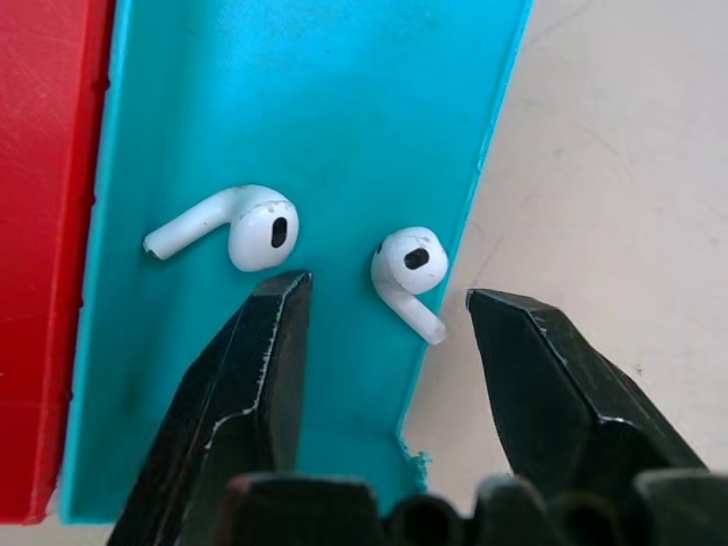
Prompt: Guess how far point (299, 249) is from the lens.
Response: The camera is 10.8 cm from point (299, 249).

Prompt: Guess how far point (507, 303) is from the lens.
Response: The camera is 8.7 cm from point (507, 303).

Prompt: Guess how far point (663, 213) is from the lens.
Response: The camera is 13.0 cm from point (663, 213).

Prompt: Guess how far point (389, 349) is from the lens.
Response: The camera is 11.9 cm from point (389, 349).

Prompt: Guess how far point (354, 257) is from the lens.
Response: The camera is 11.0 cm from point (354, 257).

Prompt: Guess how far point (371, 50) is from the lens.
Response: The camera is 9.9 cm from point (371, 50).

